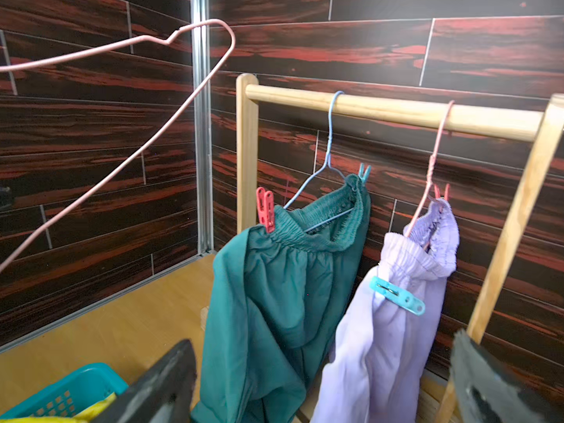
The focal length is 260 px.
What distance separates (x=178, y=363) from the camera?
9.7 cm

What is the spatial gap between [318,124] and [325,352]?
0.490 meters

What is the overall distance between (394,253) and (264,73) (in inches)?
24.86

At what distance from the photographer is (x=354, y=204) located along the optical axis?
53.9cm

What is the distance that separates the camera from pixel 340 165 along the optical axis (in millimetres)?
652

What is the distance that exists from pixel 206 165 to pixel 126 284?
43.8cm

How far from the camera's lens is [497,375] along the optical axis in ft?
0.215

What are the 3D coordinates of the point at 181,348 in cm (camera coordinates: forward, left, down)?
(10.1, 3.4, 4.5)

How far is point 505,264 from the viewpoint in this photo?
25.4cm

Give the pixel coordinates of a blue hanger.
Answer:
(328, 139)

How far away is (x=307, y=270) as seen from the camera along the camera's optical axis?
0.436 m

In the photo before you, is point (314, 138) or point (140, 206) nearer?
point (314, 138)

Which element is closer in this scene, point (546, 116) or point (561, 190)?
point (546, 116)

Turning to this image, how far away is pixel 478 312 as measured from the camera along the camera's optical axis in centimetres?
28.5

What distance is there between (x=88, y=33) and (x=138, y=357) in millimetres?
706

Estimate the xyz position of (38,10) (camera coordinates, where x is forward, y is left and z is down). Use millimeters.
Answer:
(598, 491, -385)

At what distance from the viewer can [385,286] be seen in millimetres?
242

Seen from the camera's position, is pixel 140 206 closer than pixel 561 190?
No
